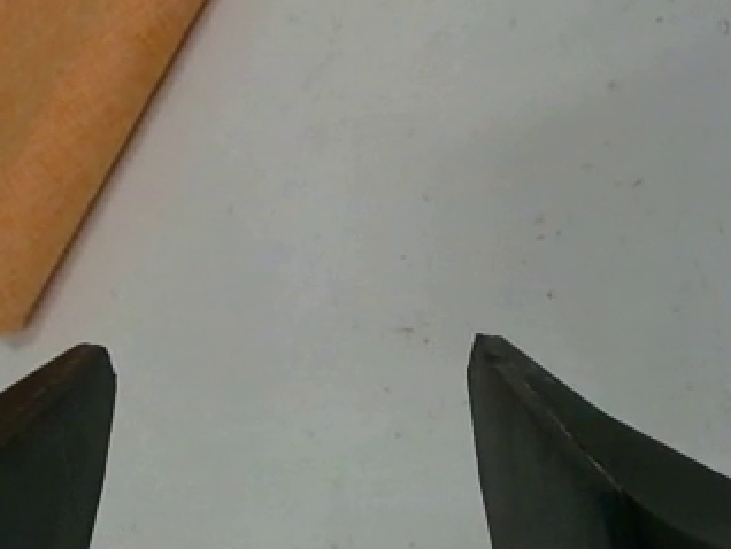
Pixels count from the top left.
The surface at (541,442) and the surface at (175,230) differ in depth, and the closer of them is the surface at (541,442).
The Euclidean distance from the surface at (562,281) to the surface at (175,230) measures 0.181 m.
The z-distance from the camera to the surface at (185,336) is 0.367 m.
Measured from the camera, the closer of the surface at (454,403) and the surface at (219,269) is the surface at (454,403).
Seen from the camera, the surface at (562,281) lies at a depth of 0.263 m.
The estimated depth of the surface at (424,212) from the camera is 0.297 m.
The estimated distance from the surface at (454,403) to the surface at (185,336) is 0.133 m.
